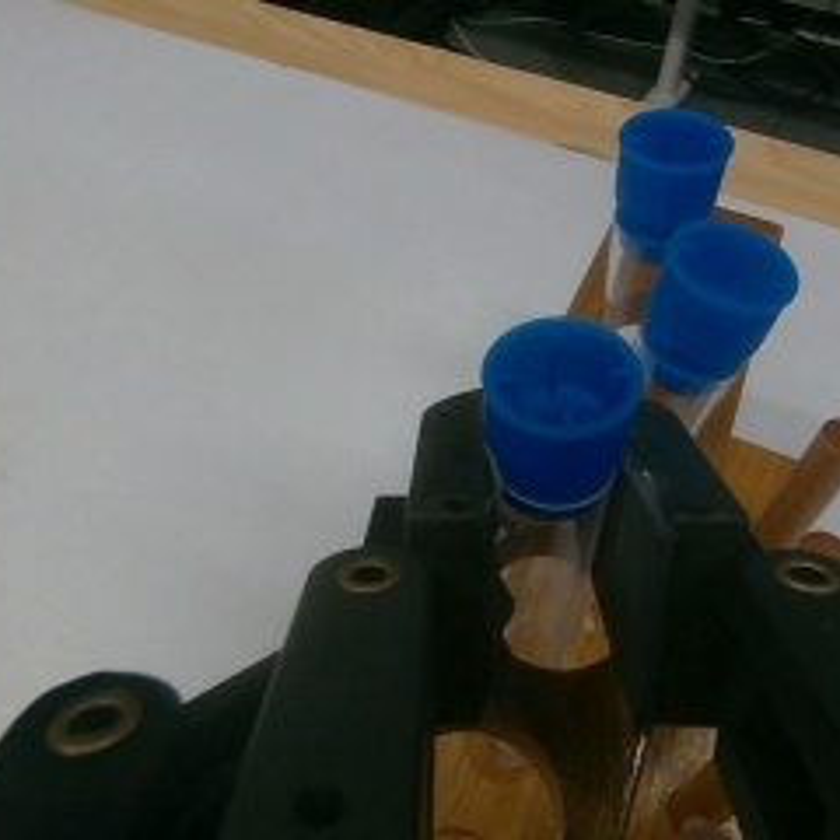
The real-world width of the blue cap seen at column 565, row 372 is close to 15 mm.
The camera sees the blue cap seen at column 565, row 372 at a depth of 82 mm.
